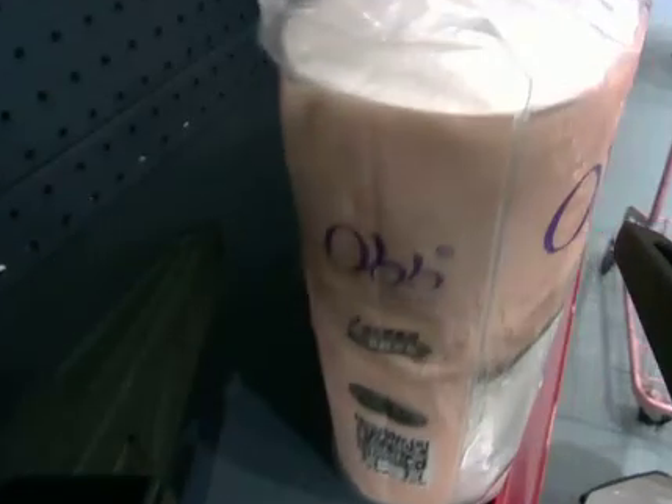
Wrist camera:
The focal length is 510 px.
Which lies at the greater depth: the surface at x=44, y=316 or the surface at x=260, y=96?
The surface at x=260, y=96.
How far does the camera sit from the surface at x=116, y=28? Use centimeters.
Roughly 36.7 cm.
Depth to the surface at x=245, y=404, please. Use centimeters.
Roughly 26.8 cm.
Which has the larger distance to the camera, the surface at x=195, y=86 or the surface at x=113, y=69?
The surface at x=195, y=86.
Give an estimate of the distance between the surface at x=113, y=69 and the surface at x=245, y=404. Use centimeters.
Roughly 25.0 cm.
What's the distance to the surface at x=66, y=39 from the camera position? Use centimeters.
Roughly 34.0 cm.
